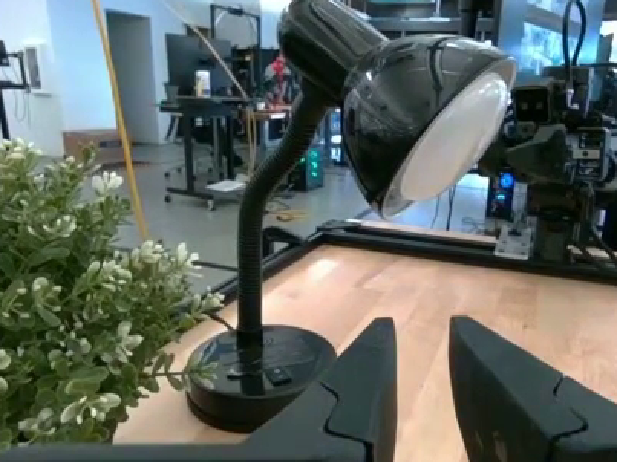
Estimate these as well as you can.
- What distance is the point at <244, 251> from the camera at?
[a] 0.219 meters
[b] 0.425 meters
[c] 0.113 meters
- b
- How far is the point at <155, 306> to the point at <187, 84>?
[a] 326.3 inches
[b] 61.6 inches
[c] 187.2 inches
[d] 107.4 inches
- c
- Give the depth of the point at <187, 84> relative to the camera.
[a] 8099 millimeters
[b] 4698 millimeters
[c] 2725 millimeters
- b
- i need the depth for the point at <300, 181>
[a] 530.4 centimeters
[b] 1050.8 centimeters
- a
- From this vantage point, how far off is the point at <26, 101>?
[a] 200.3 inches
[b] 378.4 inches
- a
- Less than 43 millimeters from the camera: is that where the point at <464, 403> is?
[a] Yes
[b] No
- b
